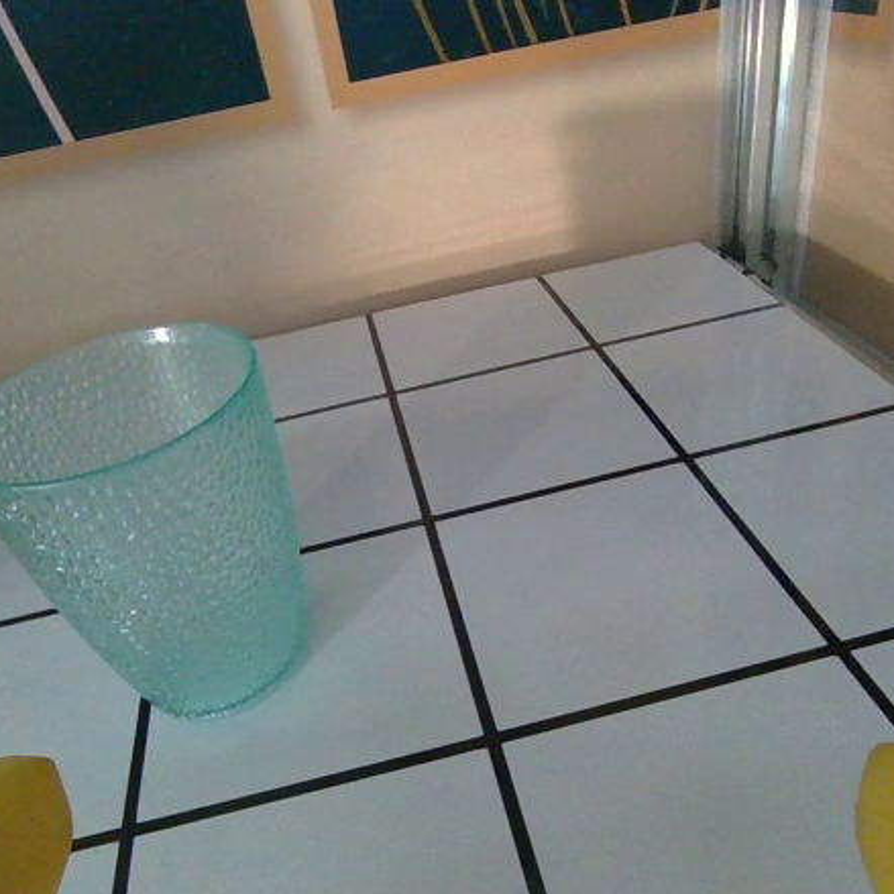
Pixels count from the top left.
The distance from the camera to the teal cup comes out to 19.0 centimetres.
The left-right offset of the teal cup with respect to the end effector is 6.8 centimetres to the left.
